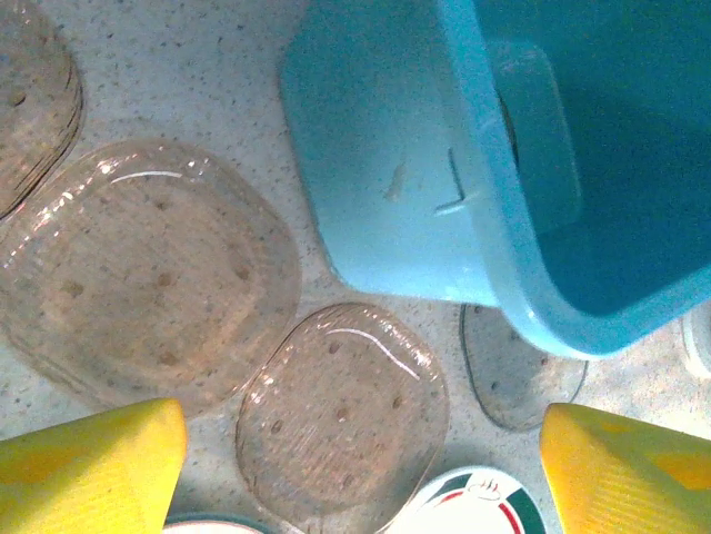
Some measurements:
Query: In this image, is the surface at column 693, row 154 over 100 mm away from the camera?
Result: yes
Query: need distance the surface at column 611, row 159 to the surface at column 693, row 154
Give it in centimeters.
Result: roughly 6.5 cm
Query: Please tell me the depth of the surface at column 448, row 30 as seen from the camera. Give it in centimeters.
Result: Looks like 12.3 cm.
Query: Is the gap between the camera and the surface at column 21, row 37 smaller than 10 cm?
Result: no
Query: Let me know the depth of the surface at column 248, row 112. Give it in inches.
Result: 11.1 in or so.
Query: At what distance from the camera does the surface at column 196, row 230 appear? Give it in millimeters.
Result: Maybe 261 mm.
